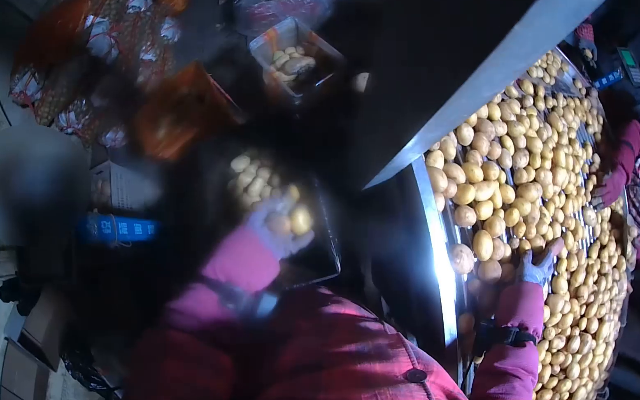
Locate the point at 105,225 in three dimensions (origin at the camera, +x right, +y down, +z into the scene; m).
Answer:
(-0.509, 0.057, 0.441)

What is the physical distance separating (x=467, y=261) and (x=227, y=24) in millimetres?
1799

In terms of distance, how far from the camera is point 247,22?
113.6 cm

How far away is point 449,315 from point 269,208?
0.359 meters

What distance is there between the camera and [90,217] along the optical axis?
1.303 feet

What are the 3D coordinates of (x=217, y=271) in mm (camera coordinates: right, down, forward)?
(-142, 99, 323)

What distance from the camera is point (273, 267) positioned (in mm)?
381

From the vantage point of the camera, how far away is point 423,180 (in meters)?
0.391

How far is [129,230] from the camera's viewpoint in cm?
53.9

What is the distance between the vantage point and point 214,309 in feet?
0.963

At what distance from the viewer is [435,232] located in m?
0.378

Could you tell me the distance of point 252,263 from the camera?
0.357m

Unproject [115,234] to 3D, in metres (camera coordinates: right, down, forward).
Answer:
(-0.507, 0.081, 0.472)

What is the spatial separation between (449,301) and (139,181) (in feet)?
4.831

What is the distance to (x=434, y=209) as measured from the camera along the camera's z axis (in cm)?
38.5
